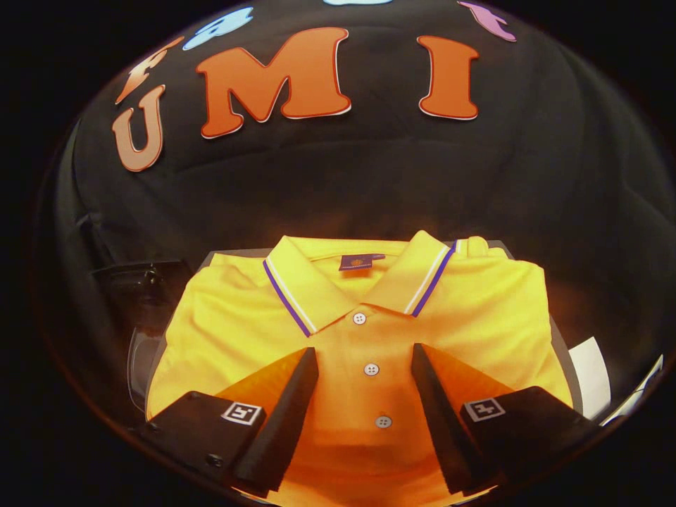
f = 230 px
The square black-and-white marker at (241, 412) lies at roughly 6.3 centimetres from the camera.
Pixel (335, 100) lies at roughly 40.0 centimetres from the camera.
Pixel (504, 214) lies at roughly 57.3 centimetres from the camera.
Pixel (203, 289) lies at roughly 20.6 centimetres from the camera.
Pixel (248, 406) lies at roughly 6.9 centimetres from the camera.
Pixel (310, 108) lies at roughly 41.4 centimetres from the camera.
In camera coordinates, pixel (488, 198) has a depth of 54.6 centimetres.
